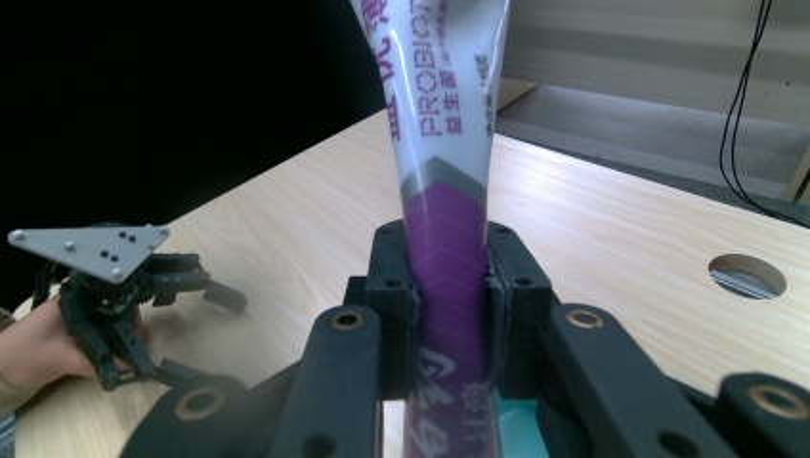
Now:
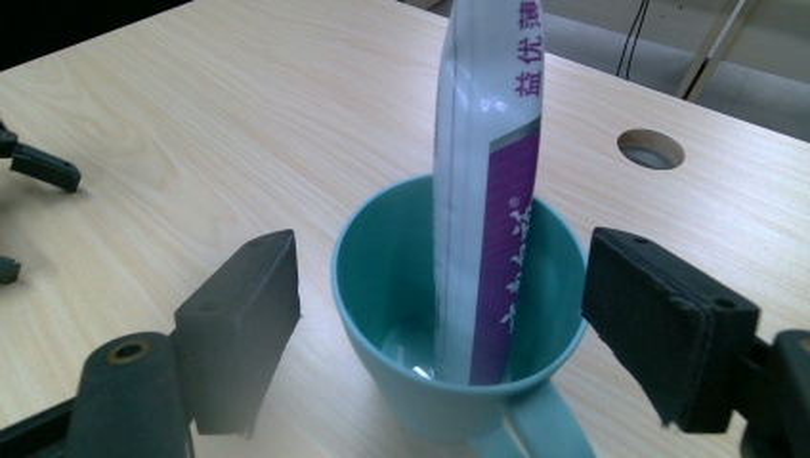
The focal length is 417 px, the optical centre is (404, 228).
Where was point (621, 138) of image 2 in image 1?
[713, 263]
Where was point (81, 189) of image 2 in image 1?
[246, 312]
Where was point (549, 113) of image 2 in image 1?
[632, 238]
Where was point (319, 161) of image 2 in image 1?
hidden
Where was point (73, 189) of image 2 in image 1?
[240, 312]
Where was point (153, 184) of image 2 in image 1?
[298, 308]
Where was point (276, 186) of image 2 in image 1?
hidden
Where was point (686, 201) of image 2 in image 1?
[792, 335]
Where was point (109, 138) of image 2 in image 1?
[264, 267]
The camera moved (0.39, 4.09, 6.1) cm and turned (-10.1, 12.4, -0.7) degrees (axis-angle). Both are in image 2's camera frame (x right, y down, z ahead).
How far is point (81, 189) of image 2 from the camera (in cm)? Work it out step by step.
In image 1: (246, 312)
Lens distortion: small
Corrected for the turn = (246, 312) rotated by (10.1, -12.4, 0.7) degrees = (136, 240)
Parallax in x = 136 - 81 = 55 px
Pixels from centre = 136 - 404 = -268 px
Depth = (focal length · move right - pixels from centre · move ahead) / parallax = (417 · 0.39 - (-268) · 6.1) / 55 = (162.63 - (-1634.8)) / 55 = 1797.43 / 55 = 32.7 cm
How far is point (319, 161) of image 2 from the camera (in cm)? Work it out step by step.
In image 1: hidden, so can't triangulate
Depth by eye ≈ 32.8 cm
